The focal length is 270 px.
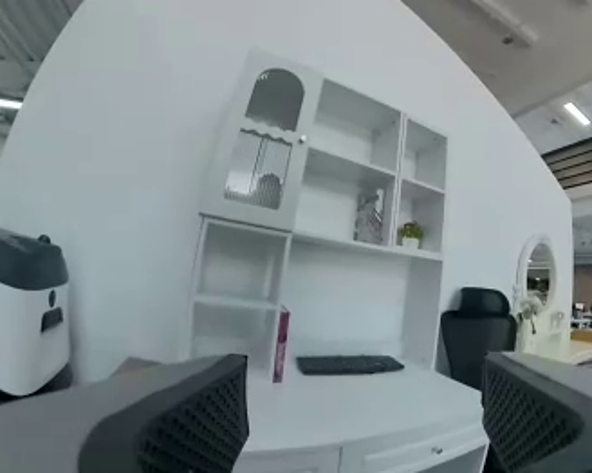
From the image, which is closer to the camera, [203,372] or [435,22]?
[203,372]

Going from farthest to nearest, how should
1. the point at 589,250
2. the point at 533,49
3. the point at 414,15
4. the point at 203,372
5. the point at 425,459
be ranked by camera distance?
the point at 589,250
the point at 533,49
the point at 414,15
the point at 425,459
the point at 203,372

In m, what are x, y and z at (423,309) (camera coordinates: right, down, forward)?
(0.615, 0.377, 1.225)

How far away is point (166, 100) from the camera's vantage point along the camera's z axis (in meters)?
1.248

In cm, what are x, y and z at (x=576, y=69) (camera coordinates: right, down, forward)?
(539.7, -340.4, 295.7)

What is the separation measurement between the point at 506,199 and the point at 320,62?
5.465 ft

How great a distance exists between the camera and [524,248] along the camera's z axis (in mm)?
1622

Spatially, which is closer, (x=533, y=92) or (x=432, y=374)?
(x=432, y=374)

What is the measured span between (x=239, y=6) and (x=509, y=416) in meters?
1.986

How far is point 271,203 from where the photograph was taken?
3.136 ft

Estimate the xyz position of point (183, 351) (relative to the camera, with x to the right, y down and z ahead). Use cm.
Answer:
(-38.5, 37.7, 88.8)

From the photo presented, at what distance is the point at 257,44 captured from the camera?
1.357 meters

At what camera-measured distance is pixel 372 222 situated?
1179mm

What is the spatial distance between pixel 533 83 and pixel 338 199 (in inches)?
249.97

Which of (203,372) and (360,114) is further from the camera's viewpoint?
(360,114)

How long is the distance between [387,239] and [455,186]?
0.830m

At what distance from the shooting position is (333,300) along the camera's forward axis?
1303 mm

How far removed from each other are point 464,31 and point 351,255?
20.810ft

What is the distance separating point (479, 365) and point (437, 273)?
706 millimetres

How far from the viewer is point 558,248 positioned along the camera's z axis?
1.744 meters

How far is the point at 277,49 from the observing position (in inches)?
54.09

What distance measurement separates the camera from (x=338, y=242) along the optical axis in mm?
1045

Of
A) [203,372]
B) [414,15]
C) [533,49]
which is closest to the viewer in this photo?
[203,372]
